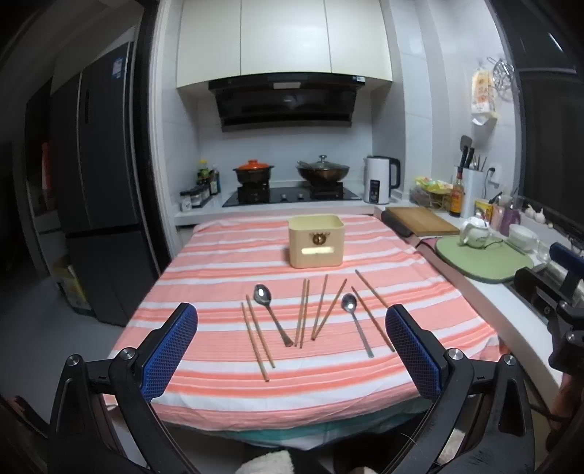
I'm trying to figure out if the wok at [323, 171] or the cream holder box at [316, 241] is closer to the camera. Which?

the cream holder box

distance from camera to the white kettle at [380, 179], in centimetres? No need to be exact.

approximately 103cm

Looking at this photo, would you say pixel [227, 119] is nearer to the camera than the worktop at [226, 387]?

no

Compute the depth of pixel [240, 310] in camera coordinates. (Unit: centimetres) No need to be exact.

approximately 50cm

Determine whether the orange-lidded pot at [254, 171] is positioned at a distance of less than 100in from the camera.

yes

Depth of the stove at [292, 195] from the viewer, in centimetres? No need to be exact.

approximately 130cm

